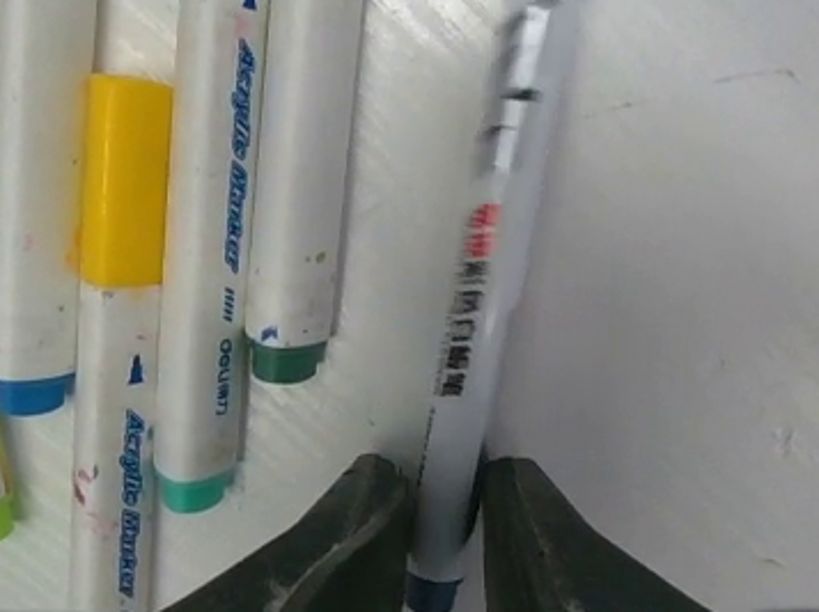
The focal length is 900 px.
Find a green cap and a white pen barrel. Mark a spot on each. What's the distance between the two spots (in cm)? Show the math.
Green cap: at (276, 367), depth: about 13.6 cm
White pen barrel: at (113, 505), depth: about 14.3 cm
Gap across the image: about 3.5 cm
Depth gap = 14.3 - 13.6 = 0.7 cm
Total distance = sqrt(gap across the image^2 + depth gap^2) = sqrt(3.5^2 + 0.7^2) = 3.6 cm
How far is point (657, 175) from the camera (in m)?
0.137
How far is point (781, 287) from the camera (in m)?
0.142
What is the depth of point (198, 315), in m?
0.134
